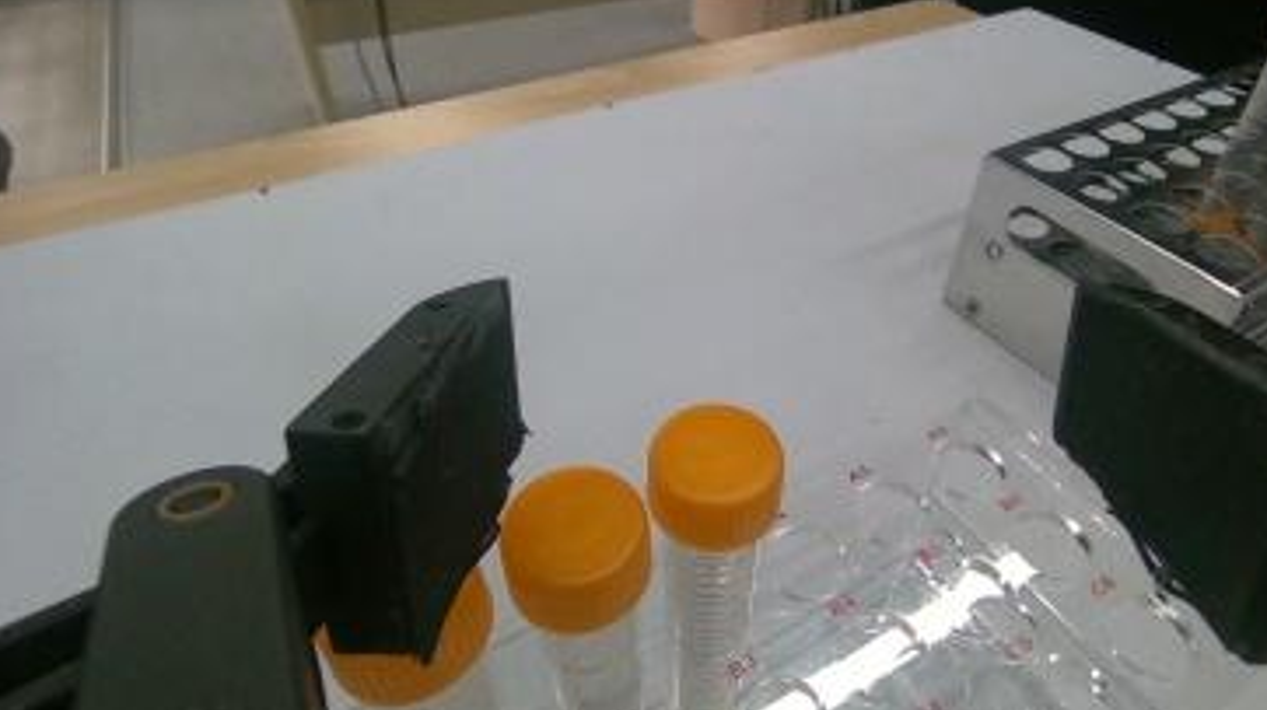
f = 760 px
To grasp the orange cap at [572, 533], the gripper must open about 1.9 centimetres.
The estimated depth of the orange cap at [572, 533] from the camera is 10.3 centimetres.
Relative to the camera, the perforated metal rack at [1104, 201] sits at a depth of 26.3 centimetres.
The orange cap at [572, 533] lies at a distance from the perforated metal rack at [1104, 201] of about 23.5 centimetres.
